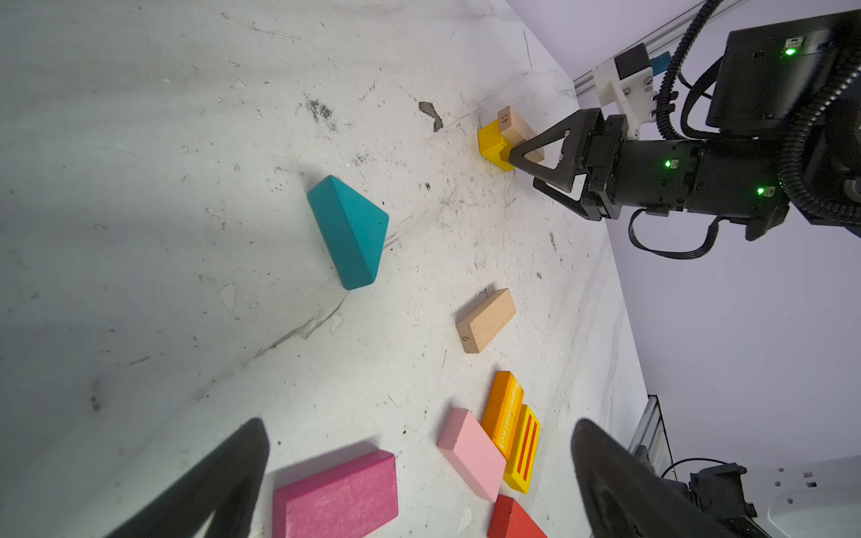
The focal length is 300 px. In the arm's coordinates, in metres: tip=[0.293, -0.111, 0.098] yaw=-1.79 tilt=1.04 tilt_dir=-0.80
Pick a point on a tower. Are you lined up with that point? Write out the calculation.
Tower: pixel (494, 144)
Going straight down, the gripper lands at: (303, 417)
Gap right in the picture ~ 0.165 m
Gap up in the picture ~ 0.237 m
Picture right, in the arm's axes = (cos(yaw), sin(yaw)) = (cos(-1.79), sin(-1.79)) = (-0.217, -0.976)
Picture up, in the arm's axes = (-sin(yaw), cos(yaw)) = (0.976, -0.217)
Move = gap right * picture right + gap up * picture up = 0.165 * (-0.217, -0.976) + 0.237 * (0.976, -0.217) = (0.196, -0.212) m
Goal = tip + move = (0.293, -0.111) + (0.196, -0.212) = (0.489, -0.323) m
Distance to move = sqrt(0.196**2 + (-0.212)**2) = 0.289 m
Lined up (within 0.02 m)? 0.289 >= 0.02, so no
